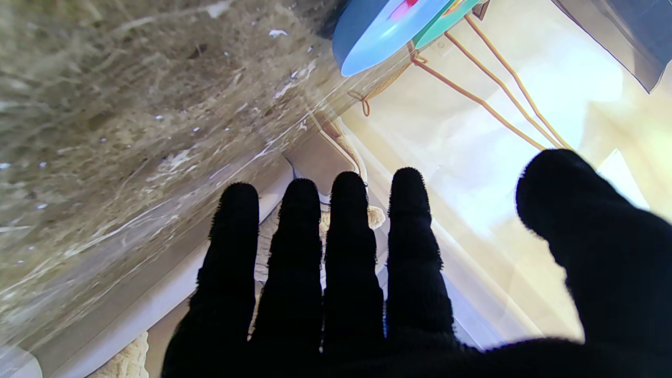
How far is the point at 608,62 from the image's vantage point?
0.672m

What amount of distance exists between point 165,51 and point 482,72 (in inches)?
25.23

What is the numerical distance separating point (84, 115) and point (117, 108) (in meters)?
0.012

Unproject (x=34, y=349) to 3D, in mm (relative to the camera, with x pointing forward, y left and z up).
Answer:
(403, 435, -236)

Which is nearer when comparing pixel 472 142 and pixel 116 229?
pixel 116 229

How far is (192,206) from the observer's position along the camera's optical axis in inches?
13.76

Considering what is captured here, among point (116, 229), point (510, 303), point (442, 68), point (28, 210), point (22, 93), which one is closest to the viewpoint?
point (22, 93)

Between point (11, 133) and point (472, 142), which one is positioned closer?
point (11, 133)

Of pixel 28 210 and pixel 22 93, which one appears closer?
pixel 22 93

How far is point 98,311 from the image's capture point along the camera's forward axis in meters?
0.470

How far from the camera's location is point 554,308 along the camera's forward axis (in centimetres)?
49.1

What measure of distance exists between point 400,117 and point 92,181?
0.500 m

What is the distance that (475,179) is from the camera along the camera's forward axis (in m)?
0.538

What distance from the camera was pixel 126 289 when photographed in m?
0.477

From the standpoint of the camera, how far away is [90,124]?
0.366 feet

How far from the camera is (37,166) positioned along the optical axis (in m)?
0.111

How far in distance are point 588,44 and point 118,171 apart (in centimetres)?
94.5

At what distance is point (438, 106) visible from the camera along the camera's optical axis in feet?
1.869

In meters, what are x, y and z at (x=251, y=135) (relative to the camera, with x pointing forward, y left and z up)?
(0.263, 0.079, 0.046)

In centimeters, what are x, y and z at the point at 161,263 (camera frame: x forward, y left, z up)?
(49.1, 30.3, -13.4)

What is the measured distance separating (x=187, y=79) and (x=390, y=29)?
0.186 meters

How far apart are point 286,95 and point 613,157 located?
0.755m

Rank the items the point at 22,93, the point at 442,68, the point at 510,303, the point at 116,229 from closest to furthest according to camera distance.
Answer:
the point at 22,93
the point at 116,229
the point at 510,303
the point at 442,68
